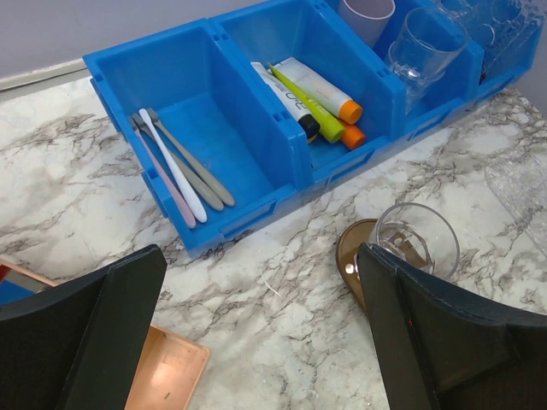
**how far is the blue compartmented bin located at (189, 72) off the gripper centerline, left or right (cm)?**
10.7 cm to the left

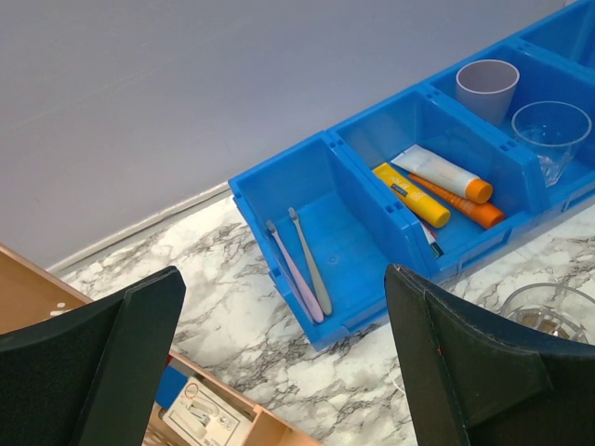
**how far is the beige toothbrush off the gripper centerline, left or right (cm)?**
3.5 cm to the right

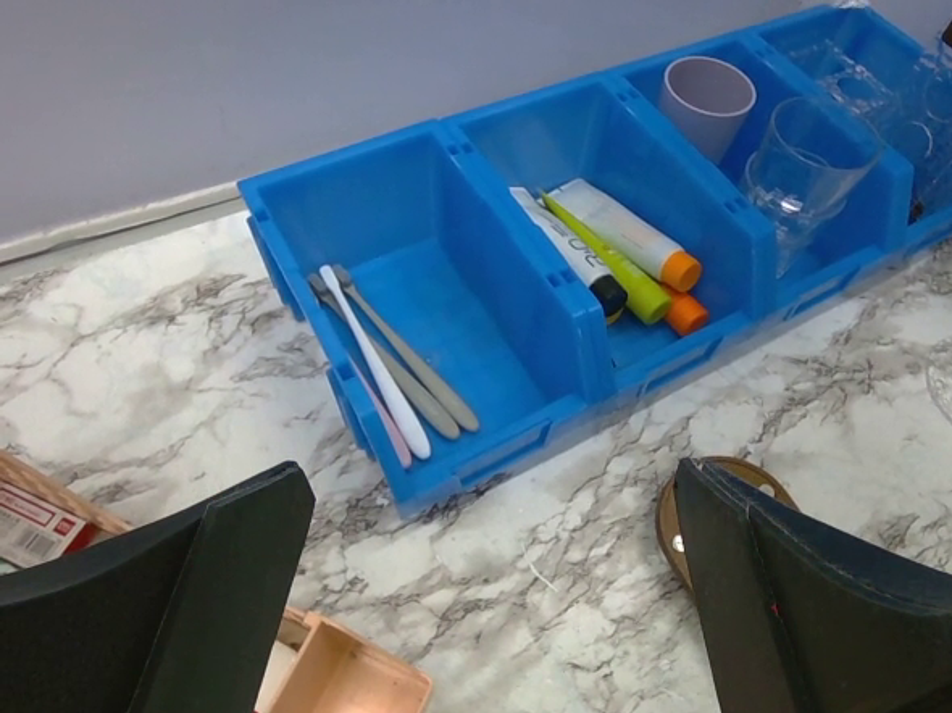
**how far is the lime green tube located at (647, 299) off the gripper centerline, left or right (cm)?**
10.8 cm to the right

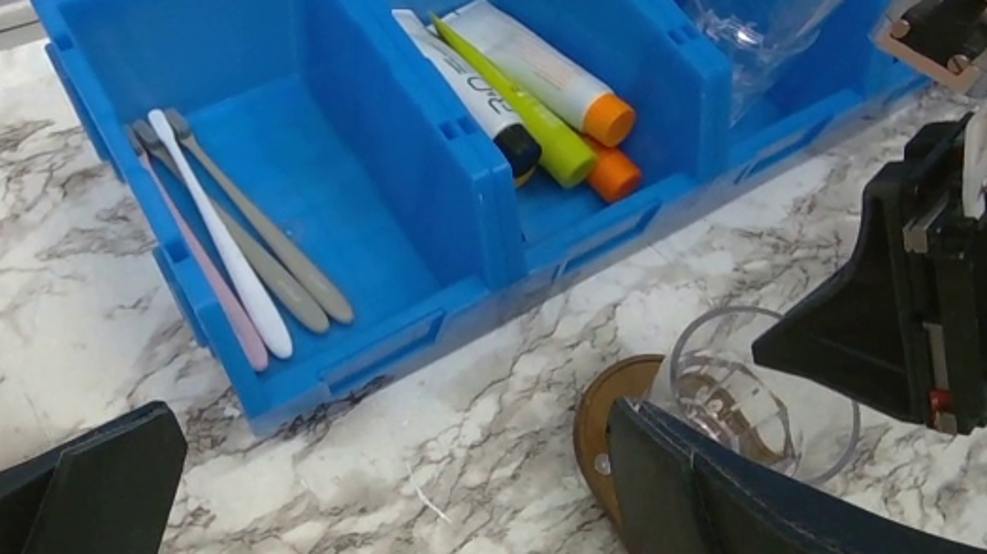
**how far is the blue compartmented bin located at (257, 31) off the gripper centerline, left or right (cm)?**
9.6 cm to the left

